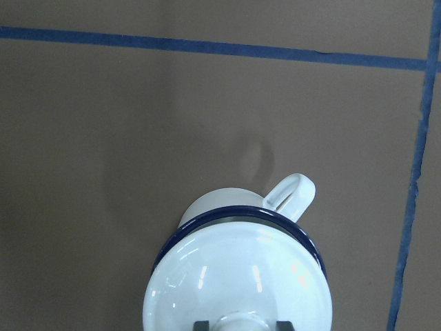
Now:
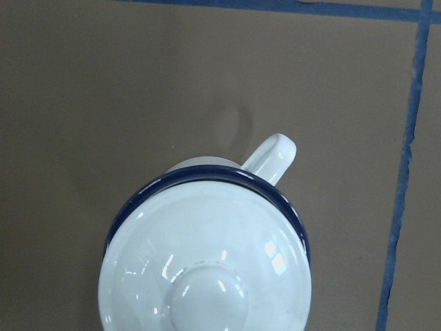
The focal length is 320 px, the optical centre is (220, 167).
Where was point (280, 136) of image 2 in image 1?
[301, 176]
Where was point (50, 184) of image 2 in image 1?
[91, 209]
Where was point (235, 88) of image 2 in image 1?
[258, 127]
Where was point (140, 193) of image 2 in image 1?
[183, 228]
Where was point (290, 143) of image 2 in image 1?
[310, 183]
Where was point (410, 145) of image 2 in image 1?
[416, 181]
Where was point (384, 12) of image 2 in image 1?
[394, 62]
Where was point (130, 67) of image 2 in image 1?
[166, 108]
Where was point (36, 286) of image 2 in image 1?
[73, 301]
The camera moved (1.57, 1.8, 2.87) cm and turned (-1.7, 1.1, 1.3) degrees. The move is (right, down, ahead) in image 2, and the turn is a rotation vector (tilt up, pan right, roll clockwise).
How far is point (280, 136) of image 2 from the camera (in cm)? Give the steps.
In image 1: (301, 176)
Lens distortion: small
Corrected for the turn = (301, 176) rotated by (1.7, -1.1, -1.3) degrees = (295, 165)
Shift in y = 165 - 136 = 29 px
Pixels from centre = 165 - 167 = -2 px
Depth = (focal length * move down - pixels from centre * move ahead) / shift = (320 * 1.8 - (-2) * 2.87) / 29 = (576 - (-5.74)) / 29 = 581.74 / 29 = 20.1 cm
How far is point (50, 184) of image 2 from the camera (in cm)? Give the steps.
In image 1: (91, 209)
Lens distortion: small
Corrected for the turn = (91, 209) rotated by (1.7, -1.1, -1.3) degrees = (85, 203)
Shift in x = 85 - 50 = 35 px
Pixels from centre = 85 - 220 = -135 px
Depth = (focal length * move right - pixels from centre * move ahead) / shift = (320 * 1.57 - (-135) * 2.87) / 35 = (502.4 - (-387.45)) / 35 = 889.85 / 35 = 25.4 cm
